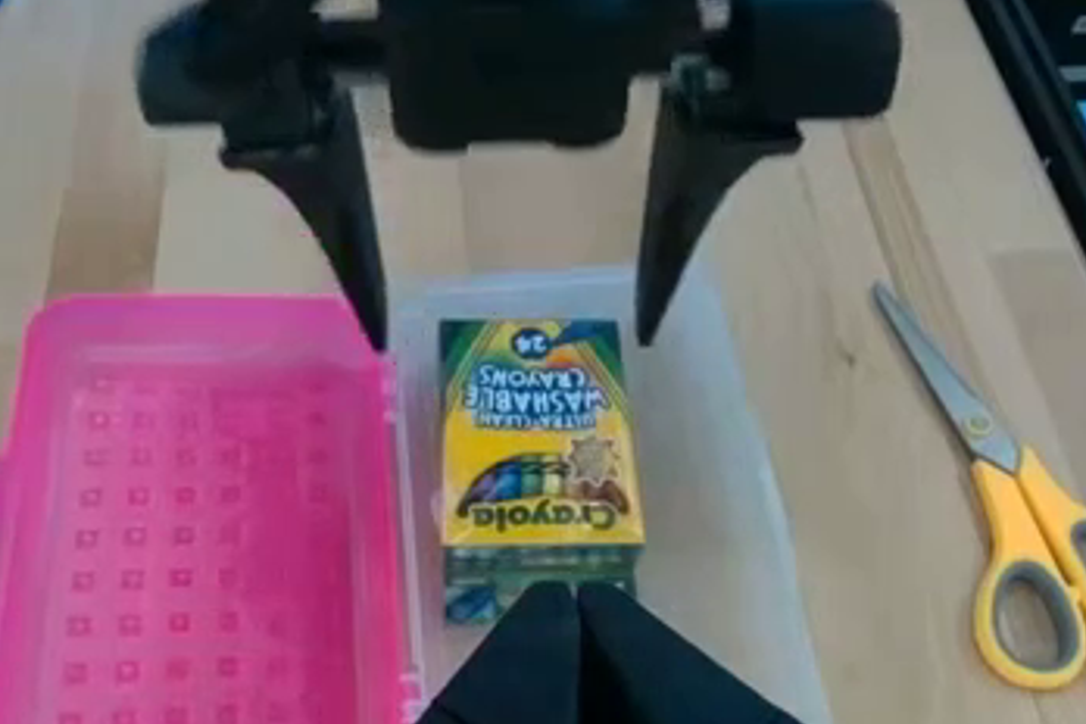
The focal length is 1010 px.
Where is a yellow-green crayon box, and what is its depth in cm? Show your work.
Location: (538, 404)
Endpoints: (444, 433), (631, 433)
Size in pixels = 631 - 444 = 187 px
Actual size: about 6.9 cm
Distance = focal length * actual size / size in pixels = 1010 * 6.9 / 187 = 37.3 cm
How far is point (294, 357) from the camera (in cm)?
42.1
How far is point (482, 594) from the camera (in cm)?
36.4
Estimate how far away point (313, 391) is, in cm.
41.8
